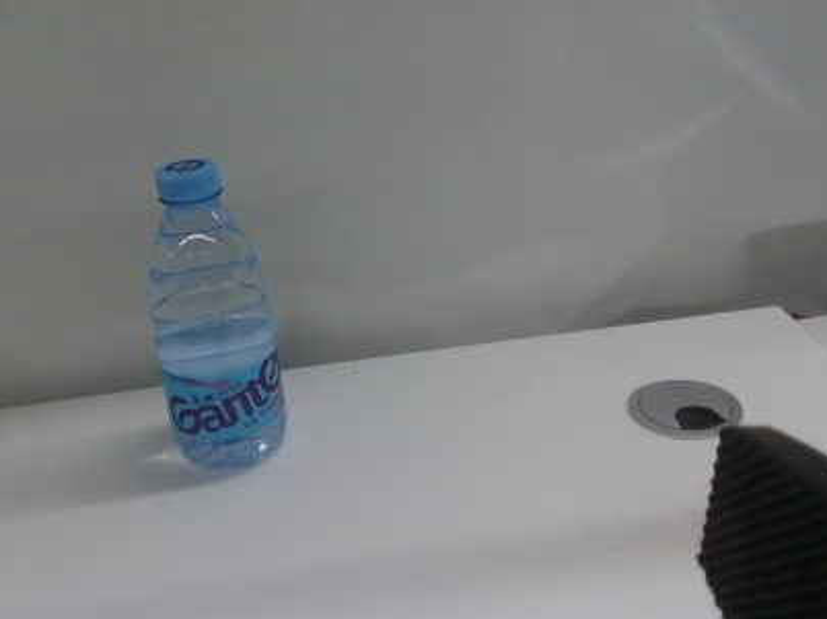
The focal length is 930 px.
- When adding a border on one side to centre the bottle at (214, 323), which side gets the border, left or right?
A: right
B: left
- B
- To move the view from the round grey grommet at (686, 410) over to the bottle at (214, 323), should the frame pan left or right?
A: right
B: left
- B
- Which way does the round grey grommet at (686, 410) travel if it's shoved outward, away from the photo's middle, left or right?
A: left
B: right
- B
